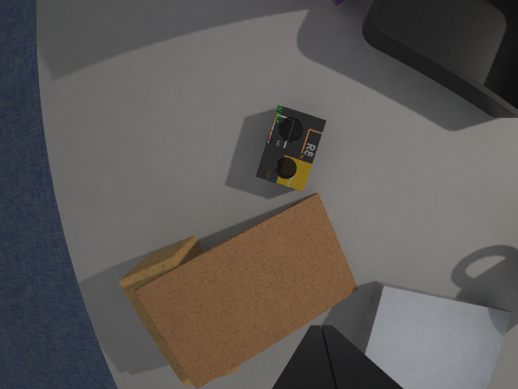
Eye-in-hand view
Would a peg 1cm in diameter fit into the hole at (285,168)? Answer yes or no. Yes
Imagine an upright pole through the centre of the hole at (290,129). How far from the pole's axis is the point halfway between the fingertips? ~8cm
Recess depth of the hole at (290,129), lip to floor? ~2cm
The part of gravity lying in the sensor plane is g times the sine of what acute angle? ~12°
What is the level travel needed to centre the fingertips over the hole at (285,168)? ~5cm
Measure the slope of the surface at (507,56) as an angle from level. ~0°
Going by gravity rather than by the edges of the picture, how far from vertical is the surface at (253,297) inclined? ~62°
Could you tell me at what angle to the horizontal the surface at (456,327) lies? ~16°
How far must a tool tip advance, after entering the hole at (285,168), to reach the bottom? ~2cm
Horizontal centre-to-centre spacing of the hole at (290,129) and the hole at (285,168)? ~3cm
